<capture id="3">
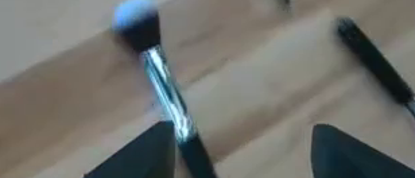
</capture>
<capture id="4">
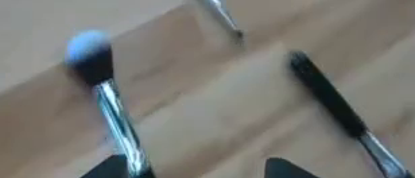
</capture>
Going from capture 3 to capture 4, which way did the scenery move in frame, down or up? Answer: down
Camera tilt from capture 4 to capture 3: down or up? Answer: down
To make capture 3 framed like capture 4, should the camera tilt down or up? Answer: up
